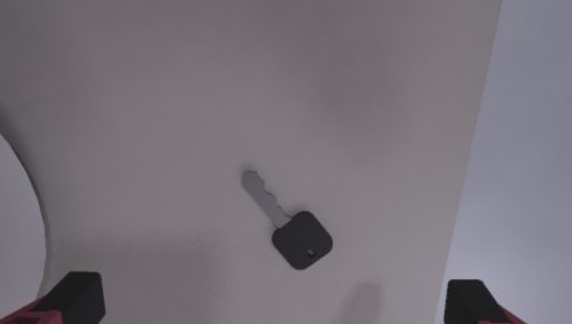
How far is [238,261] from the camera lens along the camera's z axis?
0.23 m

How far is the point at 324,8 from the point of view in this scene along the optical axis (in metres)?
0.20

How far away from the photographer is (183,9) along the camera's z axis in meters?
0.20

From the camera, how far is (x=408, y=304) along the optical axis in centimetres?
22.2

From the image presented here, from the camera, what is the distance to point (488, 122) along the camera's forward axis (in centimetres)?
20.3

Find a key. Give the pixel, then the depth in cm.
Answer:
(290,229), 21.5 cm

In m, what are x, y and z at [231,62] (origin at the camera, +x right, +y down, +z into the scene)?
(-0.022, -0.039, 0.205)

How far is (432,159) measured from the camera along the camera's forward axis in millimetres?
206

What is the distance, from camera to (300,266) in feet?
0.72

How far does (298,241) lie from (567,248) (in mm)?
114

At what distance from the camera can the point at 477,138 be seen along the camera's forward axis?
0.20 metres

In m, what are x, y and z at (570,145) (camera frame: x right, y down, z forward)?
(0.113, -0.006, 0.202)
